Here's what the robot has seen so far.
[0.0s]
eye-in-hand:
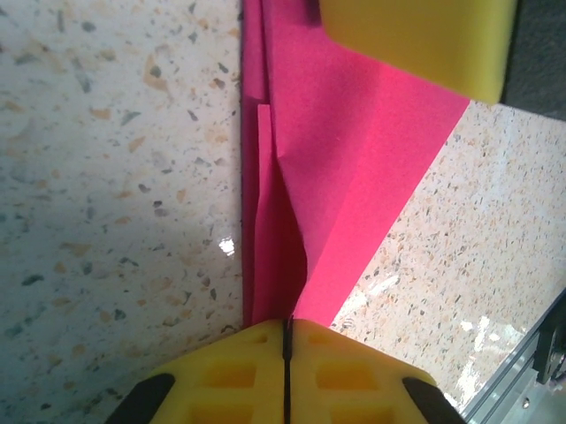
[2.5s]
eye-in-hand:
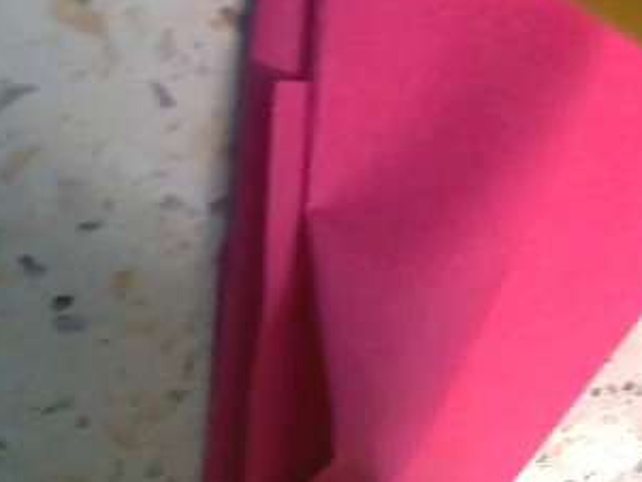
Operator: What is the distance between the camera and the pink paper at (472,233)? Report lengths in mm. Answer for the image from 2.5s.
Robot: 90 millimetres
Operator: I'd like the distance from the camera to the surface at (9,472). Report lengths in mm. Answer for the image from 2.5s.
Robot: 71 millimetres
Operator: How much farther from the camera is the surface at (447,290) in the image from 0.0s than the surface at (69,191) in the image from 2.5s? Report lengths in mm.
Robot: 95 millimetres
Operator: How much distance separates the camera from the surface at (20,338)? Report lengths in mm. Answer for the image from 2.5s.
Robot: 68 millimetres
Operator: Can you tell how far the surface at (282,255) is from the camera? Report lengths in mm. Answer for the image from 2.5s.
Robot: 78 millimetres
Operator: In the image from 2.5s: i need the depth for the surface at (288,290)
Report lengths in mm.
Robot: 80 millimetres
